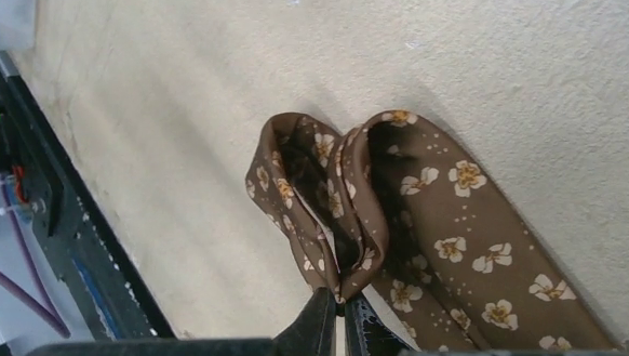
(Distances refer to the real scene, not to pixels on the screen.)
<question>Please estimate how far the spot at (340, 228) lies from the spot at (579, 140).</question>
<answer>approx. 0.075 m</answer>
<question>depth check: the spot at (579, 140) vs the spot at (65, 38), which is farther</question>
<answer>the spot at (65, 38)</answer>
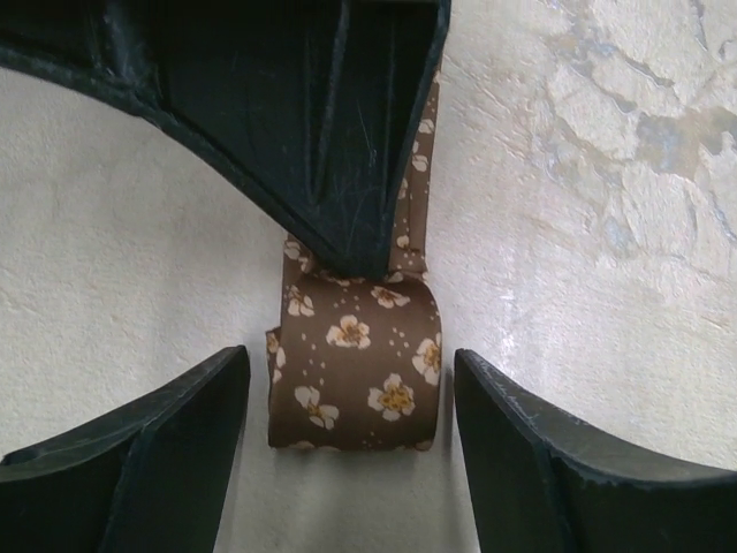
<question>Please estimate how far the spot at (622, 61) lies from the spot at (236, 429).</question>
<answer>approx. 0.197 m</answer>
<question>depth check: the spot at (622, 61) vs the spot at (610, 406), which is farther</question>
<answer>the spot at (622, 61)</answer>
